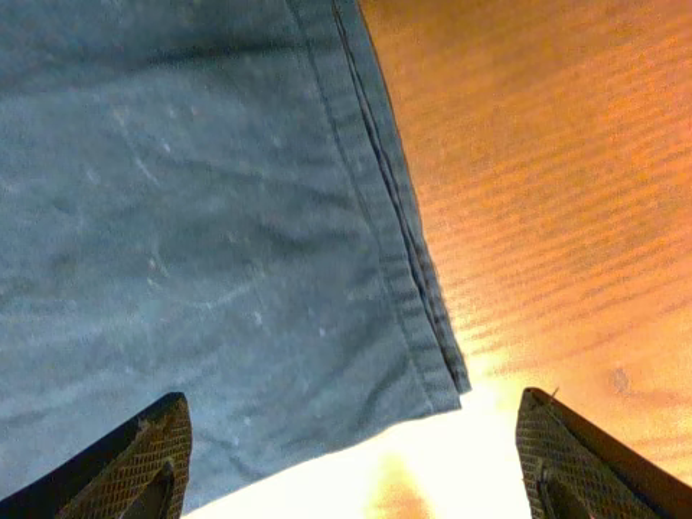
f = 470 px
How far does the camera sit from point (379, 466)? -> 22.6 cm
Based on this photo, what's the distance between point (68, 245) and point (157, 205)? -> 3.9 cm
Depth comparison between point (342, 413) and point (245, 180): which is farther? -> Point (342, 413)
Any idea how far point (342, 413) is from point (379, 466)? -> 3.9 cm
Estimate depth: point (575, 58). -> 15.5 cm
Which of point (68, 245) and point (685, 467) is the camera farther from? -> Point (685, 467)
Find the depth of point (157, 205). -> 17.0 cm
